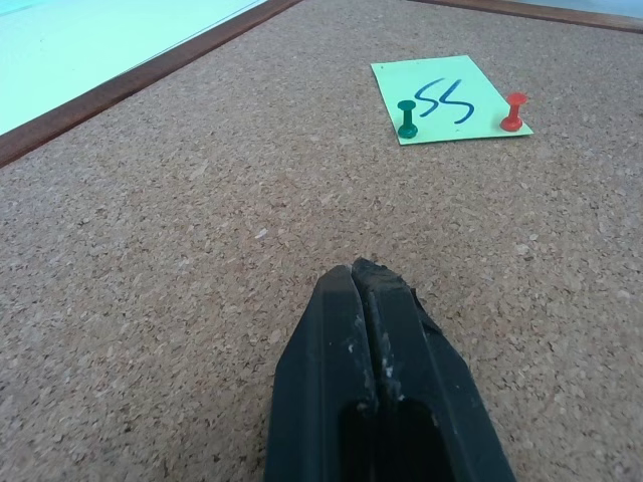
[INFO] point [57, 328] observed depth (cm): 10.2
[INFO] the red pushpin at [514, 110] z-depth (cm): 15.1
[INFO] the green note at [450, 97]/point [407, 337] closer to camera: point [407, 337]
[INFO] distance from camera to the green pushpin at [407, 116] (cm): 15.4
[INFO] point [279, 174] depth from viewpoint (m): 0.142
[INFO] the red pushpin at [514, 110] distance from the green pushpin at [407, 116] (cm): 4.1
